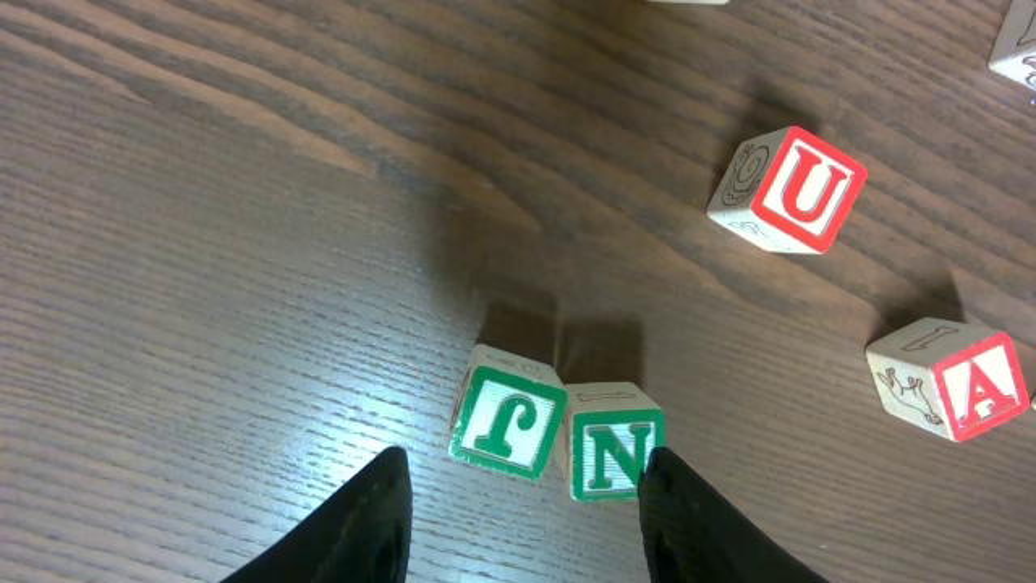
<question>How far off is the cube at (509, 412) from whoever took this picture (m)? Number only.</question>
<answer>0.158</answer>
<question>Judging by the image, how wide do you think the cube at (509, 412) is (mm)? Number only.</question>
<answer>31</answer>
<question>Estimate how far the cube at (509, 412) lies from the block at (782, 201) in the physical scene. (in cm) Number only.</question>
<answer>10.5</answer>
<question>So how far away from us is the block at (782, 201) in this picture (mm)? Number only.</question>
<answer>160</answer>
